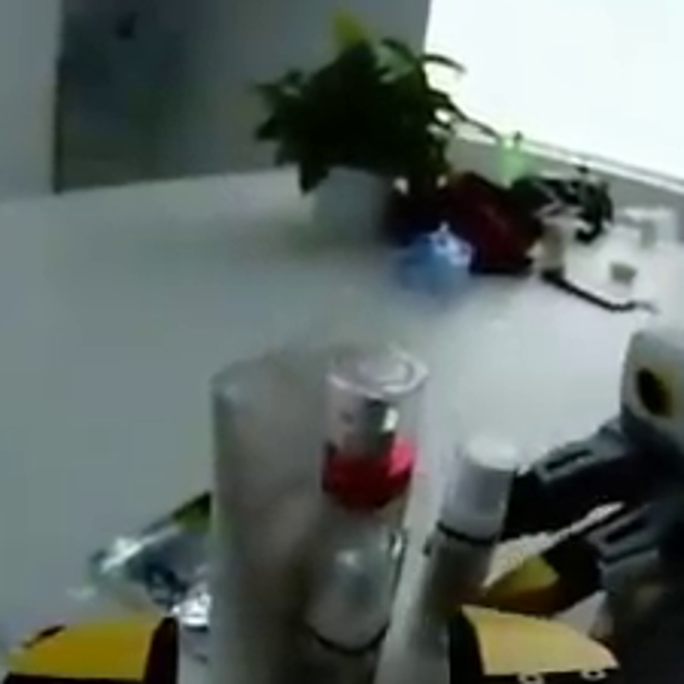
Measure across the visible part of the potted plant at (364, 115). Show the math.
Real span ≈ 27.5 cm
Endpoints: (322, 67), (431, 191)
Span in pixels = √((431 - 322)² + (191 - 67)²) = 165 px
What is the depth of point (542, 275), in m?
1.011
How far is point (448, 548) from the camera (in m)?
0.279
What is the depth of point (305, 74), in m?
1.010
